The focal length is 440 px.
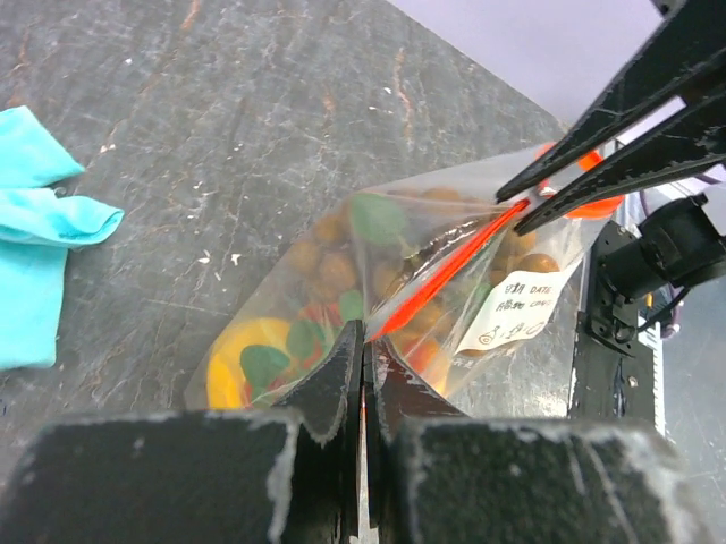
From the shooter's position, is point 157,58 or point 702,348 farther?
point 702,348

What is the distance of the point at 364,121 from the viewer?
0.512 meters

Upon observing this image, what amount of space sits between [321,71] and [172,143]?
0.211 m

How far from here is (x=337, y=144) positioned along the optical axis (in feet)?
1.570

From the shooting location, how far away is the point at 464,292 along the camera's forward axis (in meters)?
0.198

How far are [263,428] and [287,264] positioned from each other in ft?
1.171

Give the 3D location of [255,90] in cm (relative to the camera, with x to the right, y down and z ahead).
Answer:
(-12.1, -19.2, 46.6)

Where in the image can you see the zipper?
(448, 272)

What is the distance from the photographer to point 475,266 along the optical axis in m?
0.190

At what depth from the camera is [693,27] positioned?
0.114 meters

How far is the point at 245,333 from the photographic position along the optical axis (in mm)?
339

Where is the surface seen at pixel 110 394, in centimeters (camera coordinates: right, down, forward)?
(-17.3, 8.2, 29.2)

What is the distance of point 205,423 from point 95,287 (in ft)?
1.112

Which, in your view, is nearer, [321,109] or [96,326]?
[96,326]

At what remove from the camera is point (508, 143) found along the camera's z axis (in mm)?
611

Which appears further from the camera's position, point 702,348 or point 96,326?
point 702,348

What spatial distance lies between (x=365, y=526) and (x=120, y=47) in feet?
1.606

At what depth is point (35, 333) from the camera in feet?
0.872
